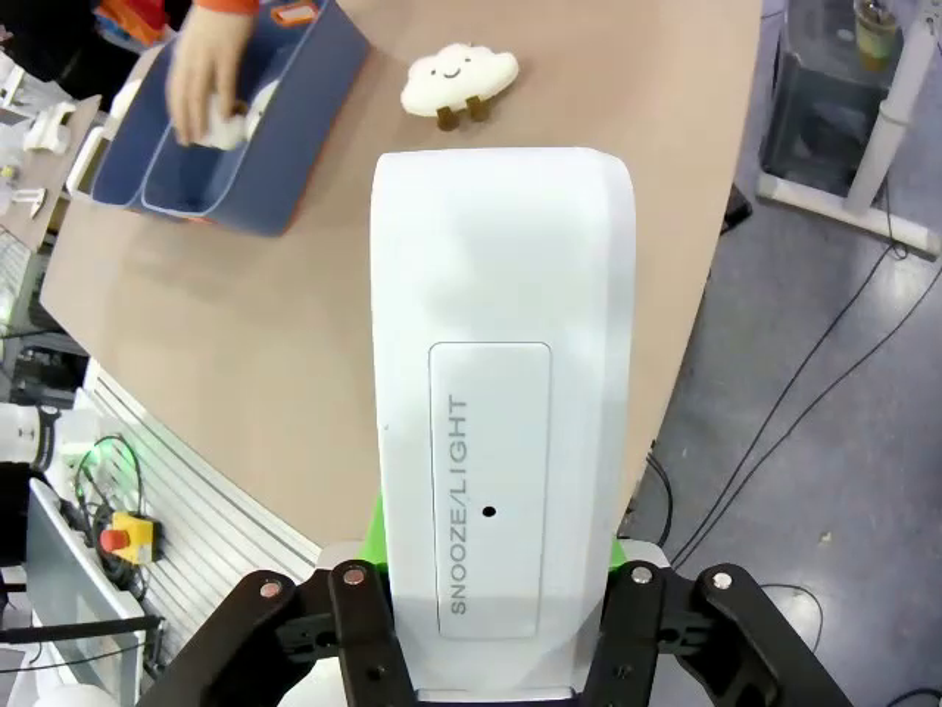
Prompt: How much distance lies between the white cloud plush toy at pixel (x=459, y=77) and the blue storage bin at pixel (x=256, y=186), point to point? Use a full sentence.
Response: The blue storage bin at pixel (x=256, y=186) lies at a distance from the white cloud plush toy at pixel (x=459, y=77) of about 21.3 cm.

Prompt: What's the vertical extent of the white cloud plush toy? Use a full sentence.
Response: In this pose, the height of the white cloud plush toy is 4.3 cm.

